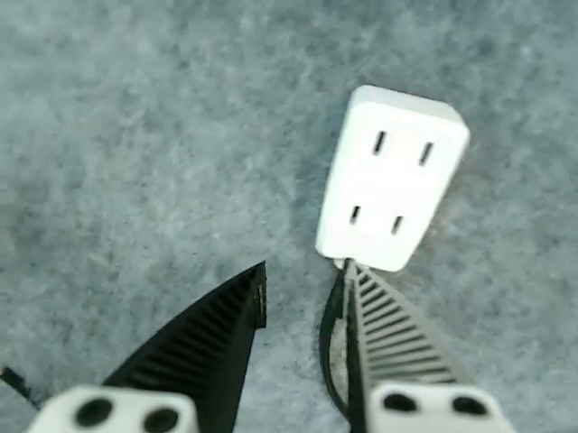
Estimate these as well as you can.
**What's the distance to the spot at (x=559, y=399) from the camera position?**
171 millimeters

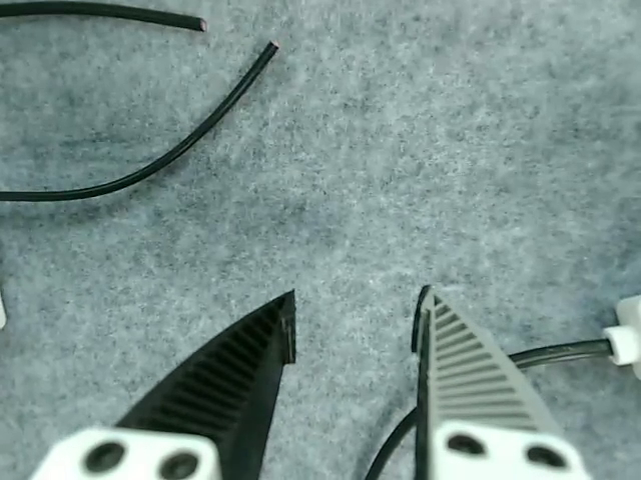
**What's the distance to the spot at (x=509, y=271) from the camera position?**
153 millimeters

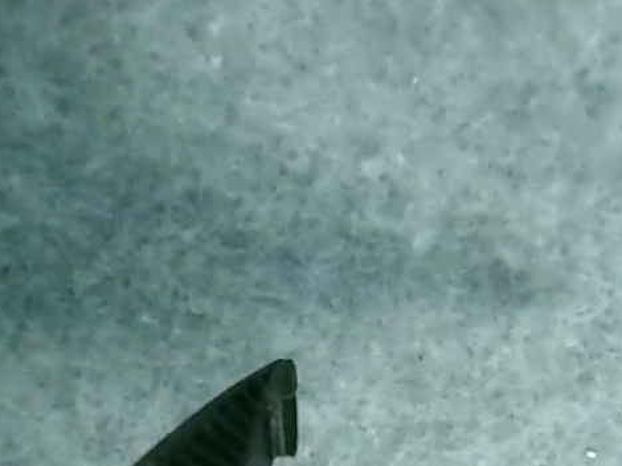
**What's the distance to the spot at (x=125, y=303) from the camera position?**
143 millimeters

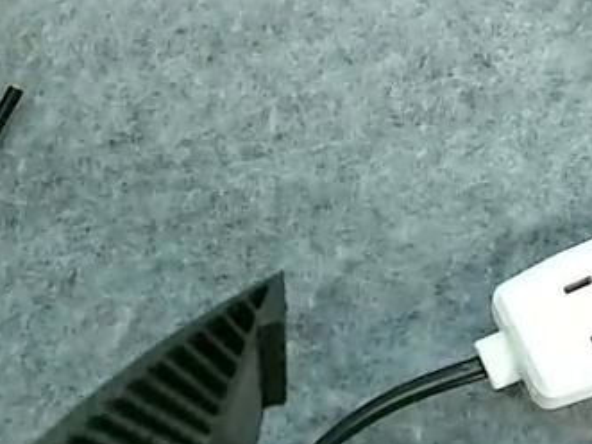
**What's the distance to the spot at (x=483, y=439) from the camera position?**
193 millimeters

